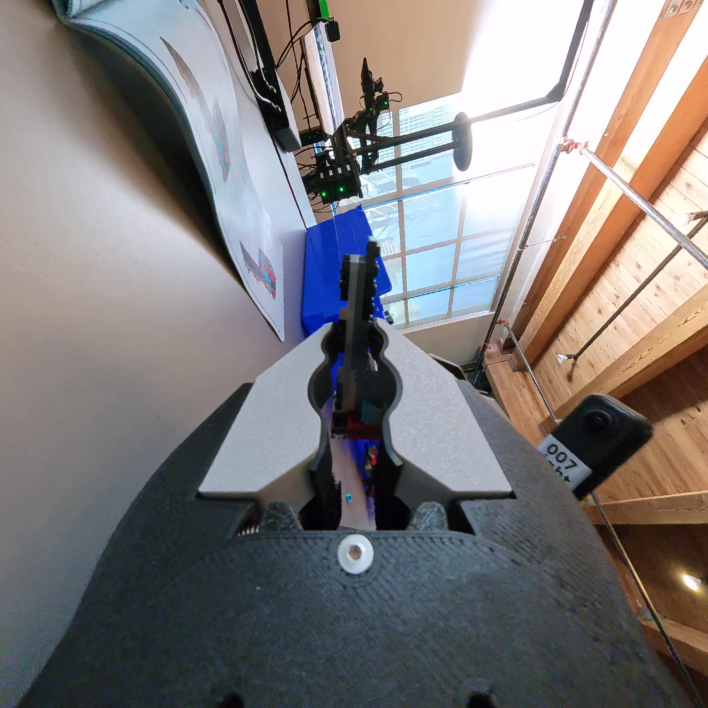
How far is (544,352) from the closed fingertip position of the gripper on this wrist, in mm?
5502

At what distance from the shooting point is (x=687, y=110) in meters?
1.995

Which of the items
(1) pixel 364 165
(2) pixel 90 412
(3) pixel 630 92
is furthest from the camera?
(3) pixel 630 92

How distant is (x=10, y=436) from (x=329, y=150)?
86.16 inches

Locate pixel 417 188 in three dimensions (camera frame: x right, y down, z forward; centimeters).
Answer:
(62.7, -164.4, 294.7)

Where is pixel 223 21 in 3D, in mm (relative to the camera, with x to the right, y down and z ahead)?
(-128, -326, 291)

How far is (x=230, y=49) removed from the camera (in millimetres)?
295

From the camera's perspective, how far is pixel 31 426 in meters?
0.065

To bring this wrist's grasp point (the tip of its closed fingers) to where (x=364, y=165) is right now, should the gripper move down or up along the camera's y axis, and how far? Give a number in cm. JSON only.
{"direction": "up", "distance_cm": 117.1}

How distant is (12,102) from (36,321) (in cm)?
5.9

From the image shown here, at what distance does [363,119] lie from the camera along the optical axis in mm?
1659

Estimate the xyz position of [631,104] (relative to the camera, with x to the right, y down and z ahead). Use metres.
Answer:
(2.171, -1.947, 2.321)

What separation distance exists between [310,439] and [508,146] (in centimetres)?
354.5

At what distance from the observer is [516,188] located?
308.7 cm

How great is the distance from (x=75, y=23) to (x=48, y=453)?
136 mm

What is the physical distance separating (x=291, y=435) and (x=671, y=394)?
406.3 cm

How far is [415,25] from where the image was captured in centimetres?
191.3

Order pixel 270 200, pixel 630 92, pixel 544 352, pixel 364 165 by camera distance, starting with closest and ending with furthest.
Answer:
pixel 270 200 → pixel 364 165 → pixel 630 92 → pixel 544 352

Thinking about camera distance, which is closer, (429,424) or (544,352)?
(429,424)

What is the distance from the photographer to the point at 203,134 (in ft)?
0.457

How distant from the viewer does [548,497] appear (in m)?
0.063

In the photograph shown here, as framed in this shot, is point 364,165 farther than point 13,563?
Yes

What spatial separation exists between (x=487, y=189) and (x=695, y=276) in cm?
185.5

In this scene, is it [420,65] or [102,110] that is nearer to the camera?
[102,110]

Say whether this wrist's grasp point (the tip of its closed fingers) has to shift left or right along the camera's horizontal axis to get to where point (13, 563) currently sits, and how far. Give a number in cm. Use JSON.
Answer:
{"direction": "left", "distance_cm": 6.6}

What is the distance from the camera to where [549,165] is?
258.6 centimetres

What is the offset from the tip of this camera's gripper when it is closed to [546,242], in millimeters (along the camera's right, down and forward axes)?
(2309, -1316, 3407)
